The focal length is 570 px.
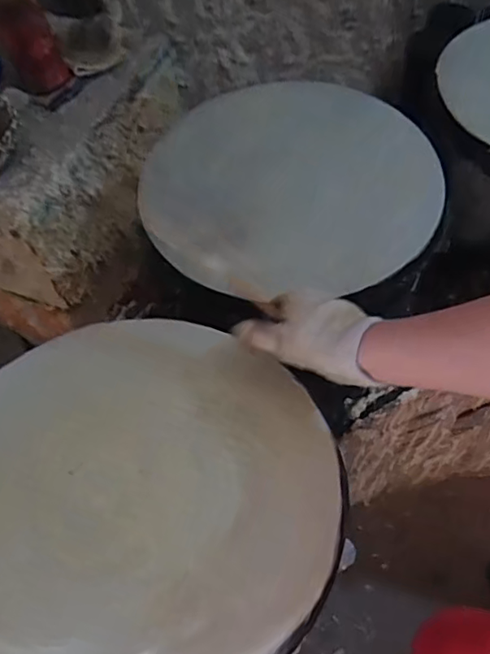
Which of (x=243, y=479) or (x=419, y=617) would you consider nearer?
(x=243, y=479)

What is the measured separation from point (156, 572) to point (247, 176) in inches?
18.76

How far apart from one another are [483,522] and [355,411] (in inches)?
35.21

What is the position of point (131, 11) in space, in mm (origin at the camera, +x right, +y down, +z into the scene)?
(-232, -656, 1340)

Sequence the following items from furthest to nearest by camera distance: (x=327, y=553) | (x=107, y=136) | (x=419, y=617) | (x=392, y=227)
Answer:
(x=419, y=617), (x=107, y=136), (x=392, y=227), (x=327, y=553)

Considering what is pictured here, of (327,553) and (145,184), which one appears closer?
(327,553)

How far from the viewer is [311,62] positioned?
4.734 feet

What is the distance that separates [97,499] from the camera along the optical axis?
52.6 cm

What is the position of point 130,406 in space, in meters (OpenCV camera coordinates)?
(-0.114, 0.083, 0.580)

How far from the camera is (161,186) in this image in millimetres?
736

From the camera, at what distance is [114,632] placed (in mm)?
462

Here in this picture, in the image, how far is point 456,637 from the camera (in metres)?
0.581

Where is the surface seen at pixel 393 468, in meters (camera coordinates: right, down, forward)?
(0.313, 0.299, 1.139)

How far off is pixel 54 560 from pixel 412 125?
0.700m

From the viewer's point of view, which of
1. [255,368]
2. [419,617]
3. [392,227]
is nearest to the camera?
[255,368]

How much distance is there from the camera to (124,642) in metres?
0.456

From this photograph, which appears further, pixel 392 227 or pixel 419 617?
pixel 419 617

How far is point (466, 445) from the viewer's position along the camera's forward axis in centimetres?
118.3

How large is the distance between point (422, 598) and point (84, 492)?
104.9cm

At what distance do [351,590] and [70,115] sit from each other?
3.653ft

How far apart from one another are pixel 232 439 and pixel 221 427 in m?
0.018

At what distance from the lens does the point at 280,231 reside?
2.317ft

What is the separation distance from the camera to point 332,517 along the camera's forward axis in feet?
1.623
